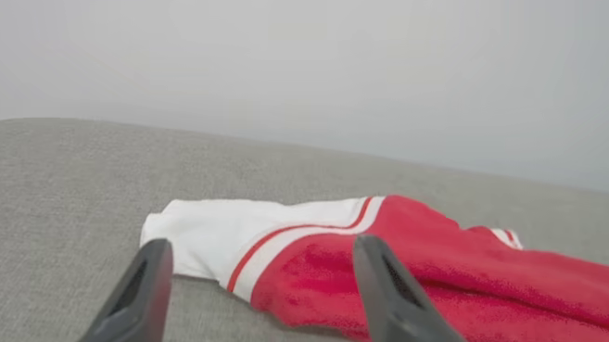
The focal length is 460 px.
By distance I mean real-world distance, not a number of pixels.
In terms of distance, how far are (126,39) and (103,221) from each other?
276mm

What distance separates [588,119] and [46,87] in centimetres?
62.4

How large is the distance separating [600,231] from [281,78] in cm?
32.6

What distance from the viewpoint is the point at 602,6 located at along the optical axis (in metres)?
0.477

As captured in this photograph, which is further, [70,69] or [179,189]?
[70,69]

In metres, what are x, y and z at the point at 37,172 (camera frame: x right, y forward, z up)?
(-0.201, 0.328, -0.001)

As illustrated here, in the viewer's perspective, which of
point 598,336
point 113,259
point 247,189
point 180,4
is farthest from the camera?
point 180,4

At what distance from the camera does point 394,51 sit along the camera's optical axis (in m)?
0.498

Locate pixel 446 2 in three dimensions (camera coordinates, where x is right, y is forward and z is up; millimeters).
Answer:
(139, 472, 168)

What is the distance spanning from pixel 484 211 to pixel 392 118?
8.43 inches

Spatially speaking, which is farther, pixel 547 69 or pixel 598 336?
pixel 547 69

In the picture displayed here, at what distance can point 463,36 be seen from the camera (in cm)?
49.0

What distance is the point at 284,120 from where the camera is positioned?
0.539 metres

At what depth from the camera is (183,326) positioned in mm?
224

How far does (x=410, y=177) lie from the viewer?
1.237 ft

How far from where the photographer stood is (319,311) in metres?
0.215

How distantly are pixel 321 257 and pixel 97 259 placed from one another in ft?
0.435

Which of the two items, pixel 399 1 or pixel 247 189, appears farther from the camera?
pixel 399 1

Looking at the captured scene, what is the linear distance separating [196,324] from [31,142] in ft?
0.808

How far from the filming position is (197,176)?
34.1 cm

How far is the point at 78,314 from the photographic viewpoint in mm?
223

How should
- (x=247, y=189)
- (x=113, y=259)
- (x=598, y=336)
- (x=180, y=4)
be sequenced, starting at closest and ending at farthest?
(x=598, y=336) → (x=113, y=259) → (x=247, y=189) → (x=180, y=4)

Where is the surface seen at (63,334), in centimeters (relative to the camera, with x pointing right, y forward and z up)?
(-11.8, 21.2, -8.0)
